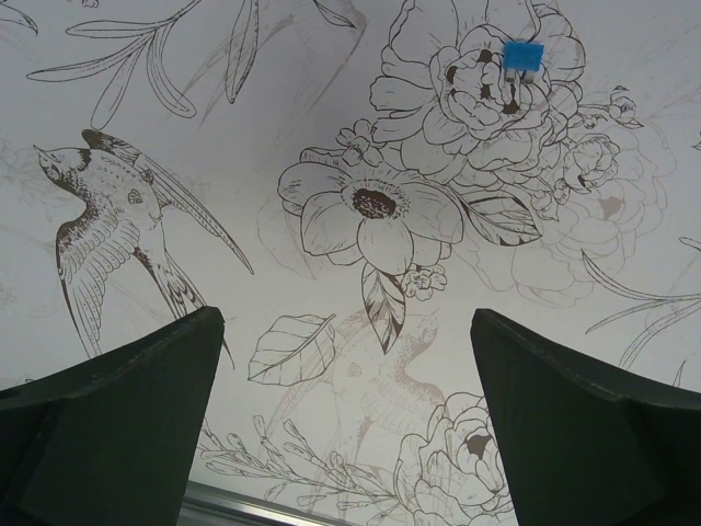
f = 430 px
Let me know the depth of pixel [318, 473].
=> Its depth is about 25.1 cm.
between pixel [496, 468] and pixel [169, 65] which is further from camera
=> Pixel [496, 468] is deeper.
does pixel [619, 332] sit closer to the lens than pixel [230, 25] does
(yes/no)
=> no
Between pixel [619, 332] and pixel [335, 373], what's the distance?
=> 16.4 cm or so.
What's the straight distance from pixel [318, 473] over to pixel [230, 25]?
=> It comes to 24.7 cm.
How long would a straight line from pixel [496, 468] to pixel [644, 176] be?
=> It's about 18.6 cm.
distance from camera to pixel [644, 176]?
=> 22.9 cm or so.
